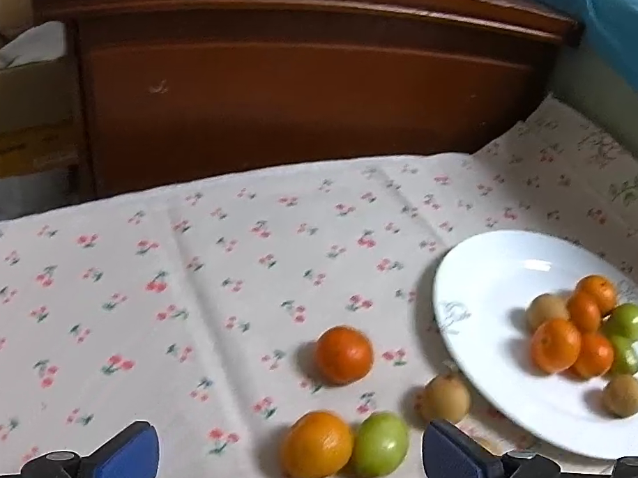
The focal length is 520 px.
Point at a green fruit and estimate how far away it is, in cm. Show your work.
Position in the image: (381, 440)
Edges: (376, 477), (386, 412)
Apparent size = sqrt((386 - 376)**2 + (477 - 412)**2) = 66 px
True size ~ 3.2 cm
Depth = focal length * true size / apparent size = 520 * 3.2 / 66 = 25.2 cm
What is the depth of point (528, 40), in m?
0.425
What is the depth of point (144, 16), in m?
0.342
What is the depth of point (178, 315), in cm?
31.0
